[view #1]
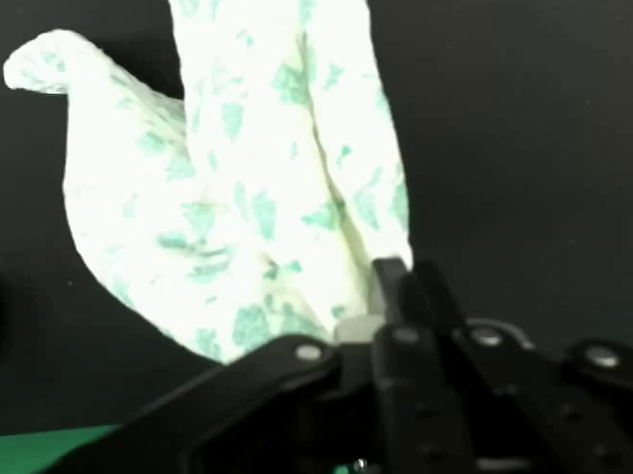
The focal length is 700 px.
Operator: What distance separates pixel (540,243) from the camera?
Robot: The range from the camera to pixel (540,243) is 45.3 cm.
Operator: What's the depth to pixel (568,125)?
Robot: The depth of pixel (568,125) is 41.2 cm.
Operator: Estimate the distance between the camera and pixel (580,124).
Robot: Pixel (580,124) appears at a camera distance of 41.2 cm.
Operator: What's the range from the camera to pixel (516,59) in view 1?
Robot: Judging by eye, pixel (516,59) in view 1 is 38.9 cm from the camera.
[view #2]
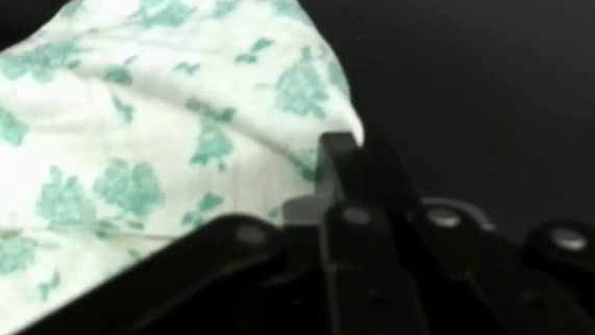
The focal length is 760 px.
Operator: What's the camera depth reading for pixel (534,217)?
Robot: From where the picture was taken, pixel (534,217) is about 39.9 cm away.
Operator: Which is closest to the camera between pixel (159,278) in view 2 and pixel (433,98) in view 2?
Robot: Of pixel (433,98) in view 2 and pixel (159,278) in view 2, the one nearer the lens is pixel (159,278) in view 2.
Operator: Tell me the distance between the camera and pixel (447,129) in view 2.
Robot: Judging by eye, pixel (447,129) in view 2 is 37.1 cm from the camera.
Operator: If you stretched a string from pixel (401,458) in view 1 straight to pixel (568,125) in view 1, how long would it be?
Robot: A straight line from pixel (401,458) in view 1 to pixel (568,125) in view 1 would be 36.1 cm long.
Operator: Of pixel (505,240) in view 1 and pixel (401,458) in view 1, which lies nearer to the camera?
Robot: For pixel (505,240) in view 1 versus pixel (401,458) in view 1, closer to the camera is pixel (401,458) in view 1.
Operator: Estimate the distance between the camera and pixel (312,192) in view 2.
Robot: Pixel (312,192) in view 2 has a depth from the camera of 16.9 cm.
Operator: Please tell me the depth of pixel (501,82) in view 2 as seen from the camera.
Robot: The estimated depth of pixel (501,82) in view 2 from the camera is 36.3 cm.
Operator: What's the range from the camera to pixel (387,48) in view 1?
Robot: The camera depth at pixel (387,48) in view 1 is 38.1 cm.
